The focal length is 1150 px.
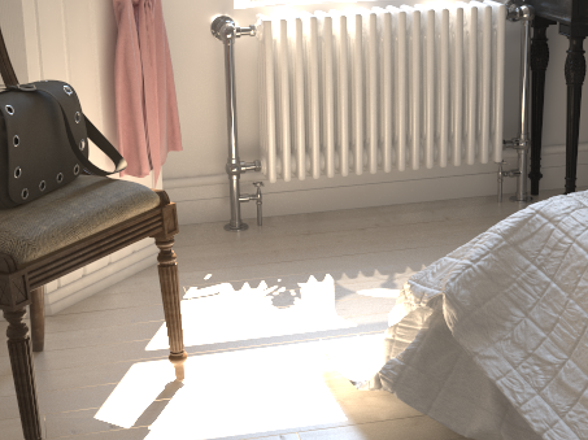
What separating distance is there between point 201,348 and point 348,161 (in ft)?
3.44

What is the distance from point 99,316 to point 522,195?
1.58 metres

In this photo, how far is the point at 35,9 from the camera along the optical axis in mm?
2850

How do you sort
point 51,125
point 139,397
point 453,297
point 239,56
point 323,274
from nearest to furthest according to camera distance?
point 453,297
point 51,125
point 139,397
point 323,274
point 239,56

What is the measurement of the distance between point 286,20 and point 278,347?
3.69 ft

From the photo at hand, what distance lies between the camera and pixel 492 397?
2.17 m

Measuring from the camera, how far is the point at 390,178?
3.87 m

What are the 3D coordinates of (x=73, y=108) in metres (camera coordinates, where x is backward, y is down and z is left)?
(-2.46, -0.24, 0.48)

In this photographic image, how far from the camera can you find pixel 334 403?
8.32 feet

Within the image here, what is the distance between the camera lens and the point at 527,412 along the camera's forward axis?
77.8 inches

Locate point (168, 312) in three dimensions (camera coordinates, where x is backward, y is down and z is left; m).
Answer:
(-2.61, 0.21, 0.29)

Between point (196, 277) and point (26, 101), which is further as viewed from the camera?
point (196, 277)

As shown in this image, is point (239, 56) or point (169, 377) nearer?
point (169, 377)

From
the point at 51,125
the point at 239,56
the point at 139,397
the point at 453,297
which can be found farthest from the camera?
the point at 239,56

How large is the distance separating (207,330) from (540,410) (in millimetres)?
1156

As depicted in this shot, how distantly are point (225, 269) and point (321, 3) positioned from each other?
3.08 ft

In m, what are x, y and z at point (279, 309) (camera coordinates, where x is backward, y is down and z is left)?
(-3.05, 0.24, 0.04)

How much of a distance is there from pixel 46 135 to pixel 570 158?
6.24 feet

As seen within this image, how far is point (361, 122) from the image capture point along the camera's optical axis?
3624 millimetres

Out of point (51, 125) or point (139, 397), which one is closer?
point (51, 125)

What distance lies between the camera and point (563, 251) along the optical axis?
211 centimetres

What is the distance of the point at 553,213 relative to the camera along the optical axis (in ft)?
7.23

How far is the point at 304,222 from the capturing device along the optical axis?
3.74 meters
